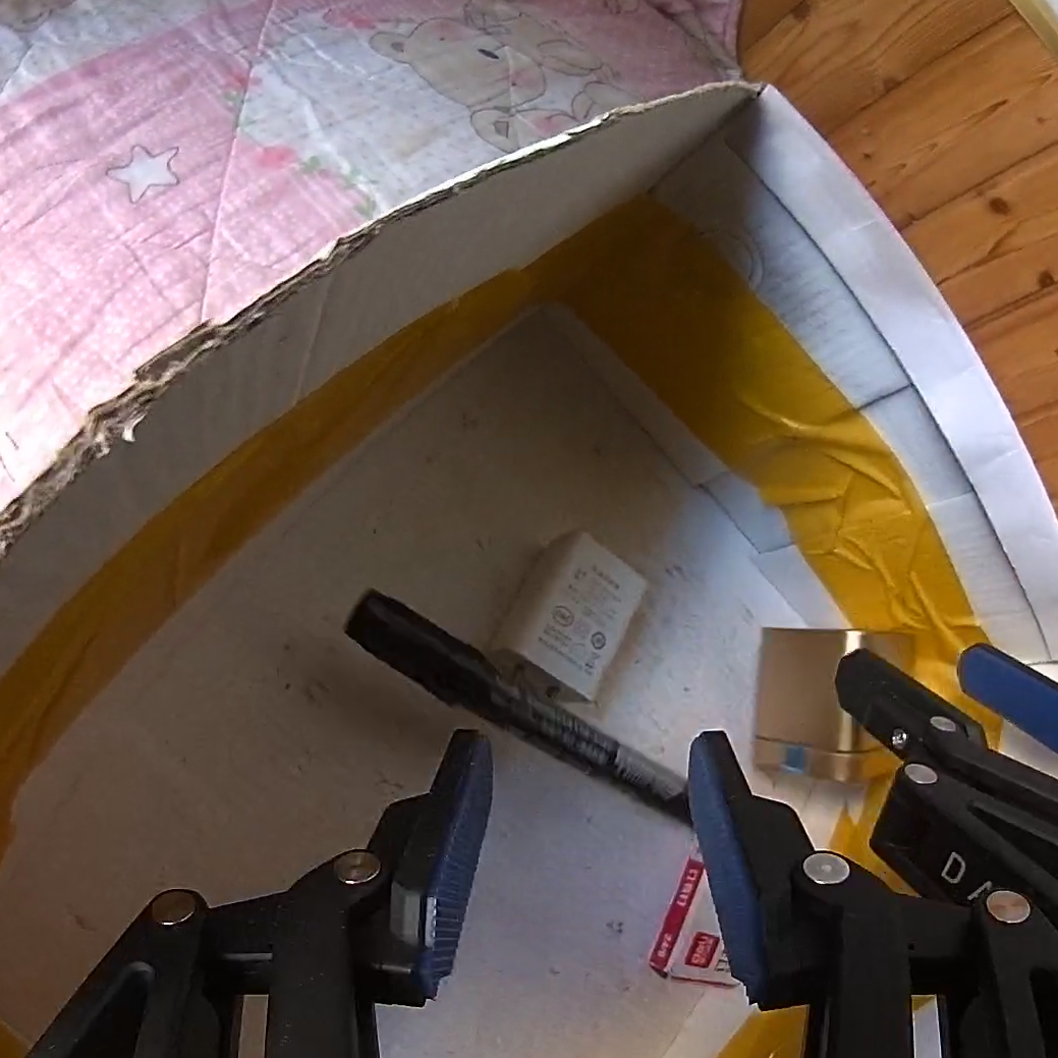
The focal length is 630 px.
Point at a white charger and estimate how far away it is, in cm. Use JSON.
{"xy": [561, 633], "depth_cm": 17.5}
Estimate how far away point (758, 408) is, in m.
0.19
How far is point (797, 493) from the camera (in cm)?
21.1
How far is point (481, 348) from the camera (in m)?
0.20
